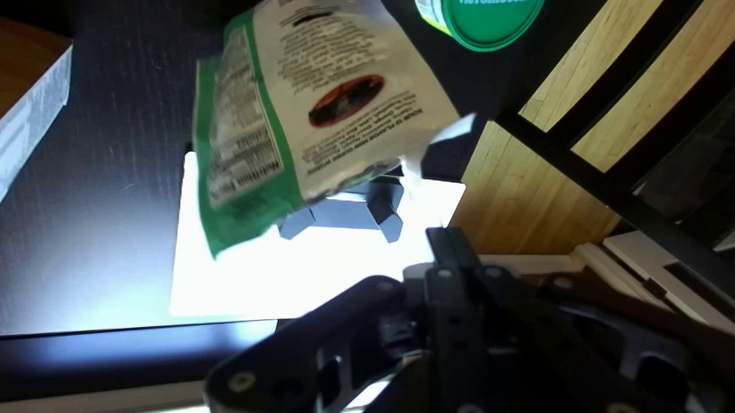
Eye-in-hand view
* **camera depth of point (35, 304):** 40.7 centimeters
* **camera-to-point (257, 358) distance:** 9.1 centimeters
* **viewer distance to point (559, 187):** 173.0 centimeters
* **est. distance point (257, 358) to point (35, 304):** 43.4 centimeters
